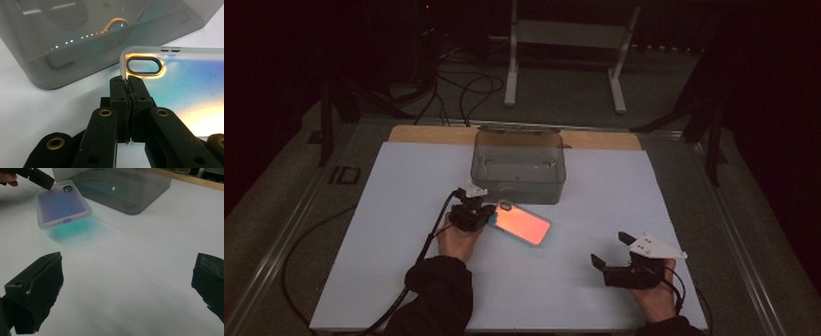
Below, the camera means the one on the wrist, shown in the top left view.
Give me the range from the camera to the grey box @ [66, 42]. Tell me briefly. That's 9.3cm.
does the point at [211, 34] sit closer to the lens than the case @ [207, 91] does No
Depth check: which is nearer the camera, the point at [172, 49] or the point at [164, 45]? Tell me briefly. The point at [172, 49] is in front.
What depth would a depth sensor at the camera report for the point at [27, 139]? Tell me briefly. Approximately 10.9cm.
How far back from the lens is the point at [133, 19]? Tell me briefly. Its depth is about 10.9cm.
